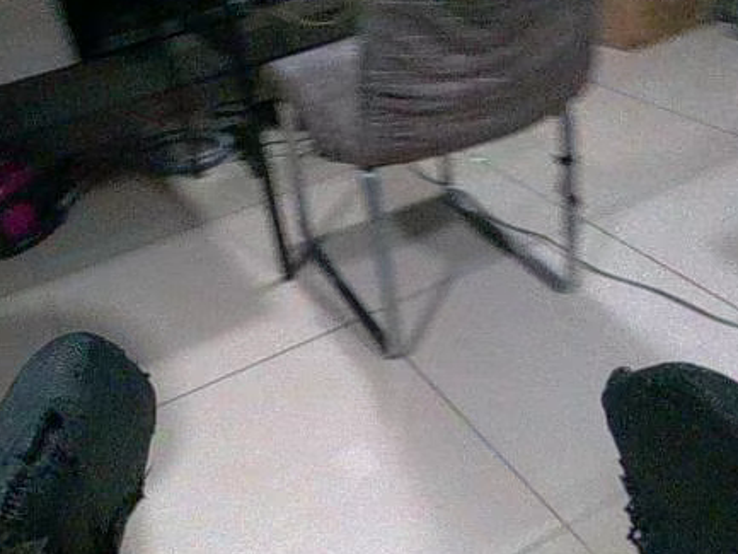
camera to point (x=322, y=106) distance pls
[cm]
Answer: 105
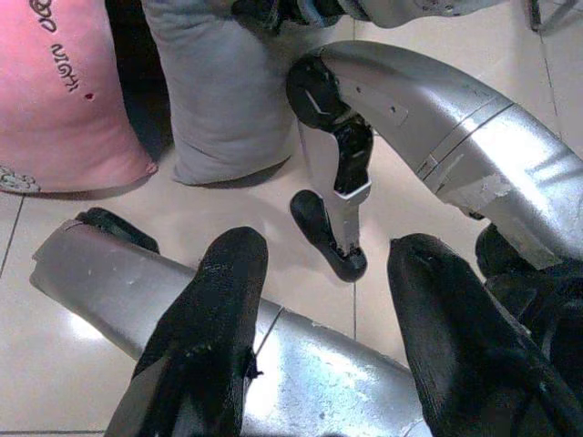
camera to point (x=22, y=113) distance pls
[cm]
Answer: 43
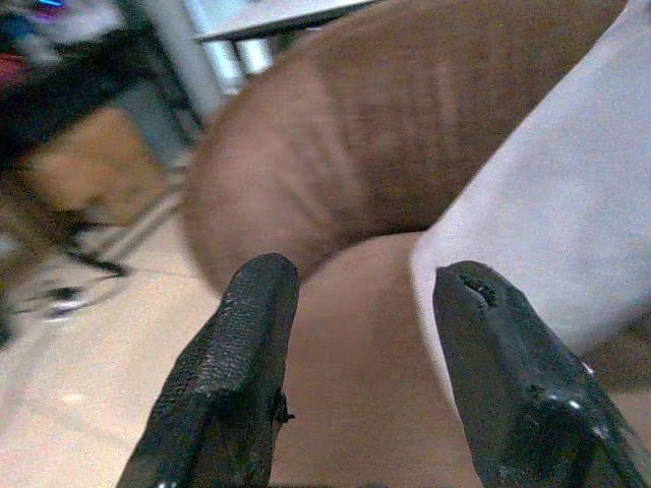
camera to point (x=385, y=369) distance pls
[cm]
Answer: 53
